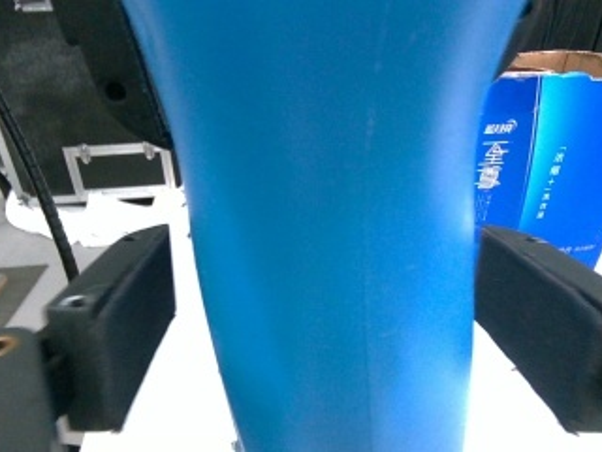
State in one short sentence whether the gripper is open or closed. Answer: The gripper is open, with its fingers apart on either side of the view.
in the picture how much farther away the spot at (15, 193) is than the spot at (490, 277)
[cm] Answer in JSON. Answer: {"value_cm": 187.0}
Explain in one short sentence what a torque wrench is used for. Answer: A torque wrench is used to tighten nuts and bolts to a set torque.
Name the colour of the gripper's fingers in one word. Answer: Black
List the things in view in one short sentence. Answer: In view are a large, smooth blue object, a printed carton, a white surface, a dark case with metal trim, a cable and the gripper's fingers.
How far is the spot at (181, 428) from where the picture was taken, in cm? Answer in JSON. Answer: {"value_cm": 22.3}
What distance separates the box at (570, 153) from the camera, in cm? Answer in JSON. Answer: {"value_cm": 28.5}
